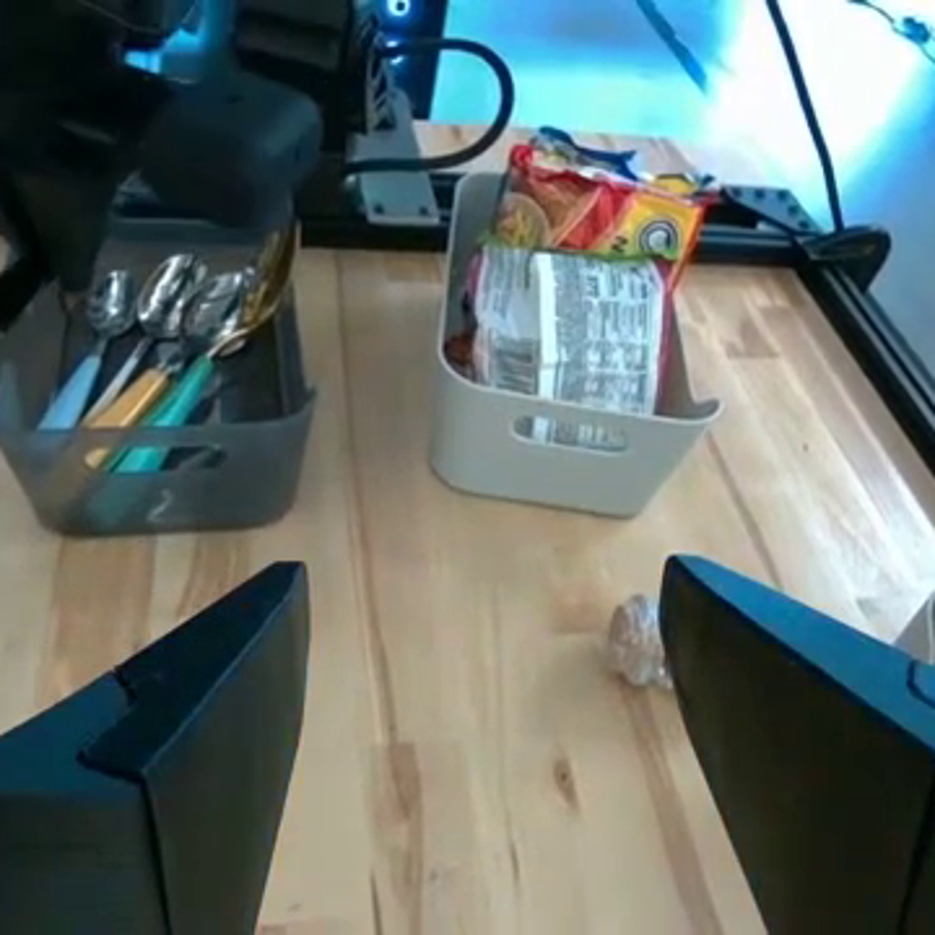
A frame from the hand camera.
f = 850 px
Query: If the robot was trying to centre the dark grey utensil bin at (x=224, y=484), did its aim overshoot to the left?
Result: No
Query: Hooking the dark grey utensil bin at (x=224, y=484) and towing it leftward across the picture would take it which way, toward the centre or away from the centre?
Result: Away from the centre
